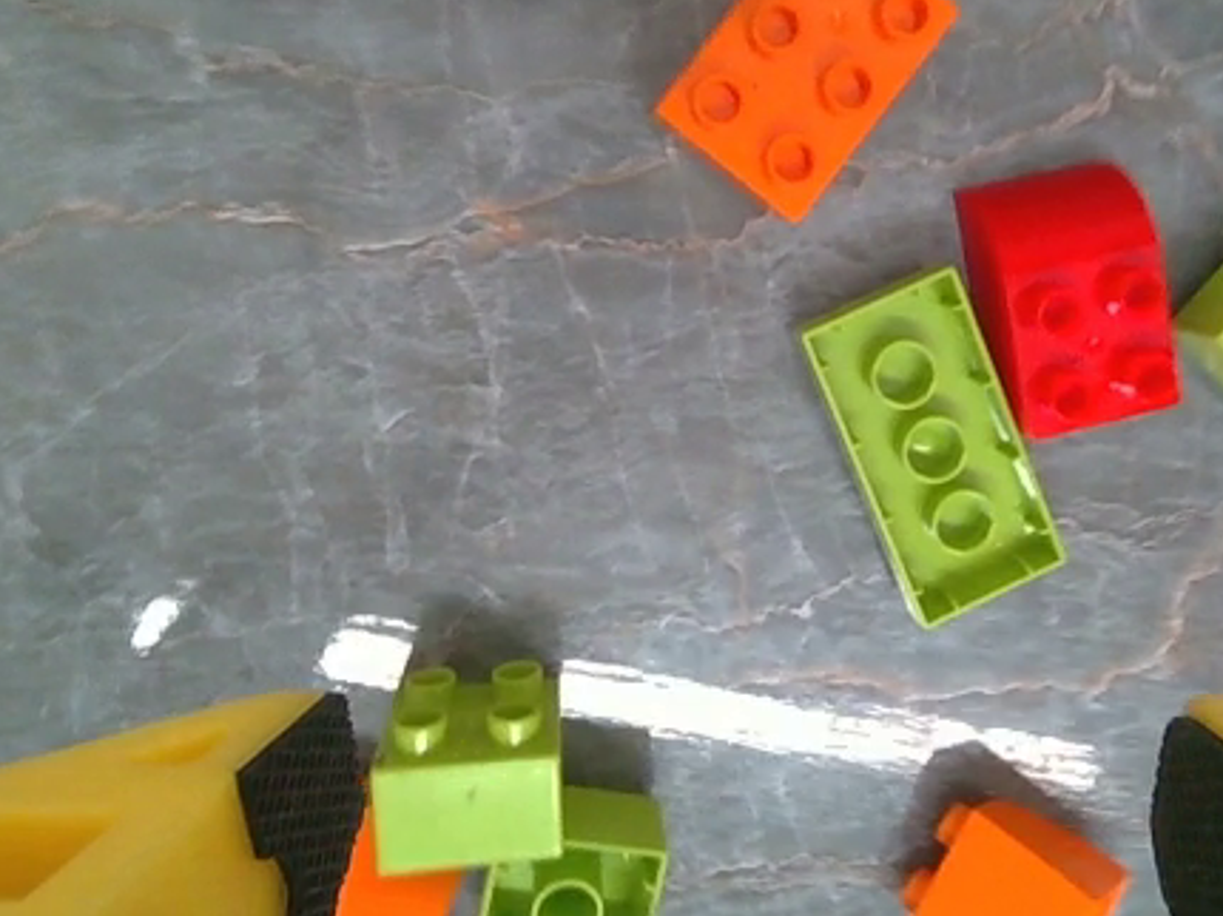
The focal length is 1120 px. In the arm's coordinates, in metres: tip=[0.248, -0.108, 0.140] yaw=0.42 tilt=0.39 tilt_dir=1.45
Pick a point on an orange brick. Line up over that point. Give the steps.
Orange brick: at (1013, 900)
Where the gripper would land: (627, 439)
Gap right in the image ≈ 0.071 m
Gap up in the image ≈ -0.091 m
Image right, in the arm's axes = (cos(yaw), sin(yaw)) = (cos(0.42), sin(0.42)) = (0.913, 0.408)
Image up, in the arm's axes = (-sin(yaw), cos(yaw)) = (-0.408, 0.913)
Move = gap right · image right + gap up · image up = 0.071 · (0.913, 0.408) + (-0.091) · (-0.408, 0.913) = (0.102, -0.054) m
Goal = tip + move = (0.248, -0.108) + (0.102, -0.054) = (0.350, -0.162) m
Distance to move = √(0.102² + (-0.054)²) = 0.115 m
Lined up before moving (within 0.02 m)? 0.115 ≥ 0.02, so no
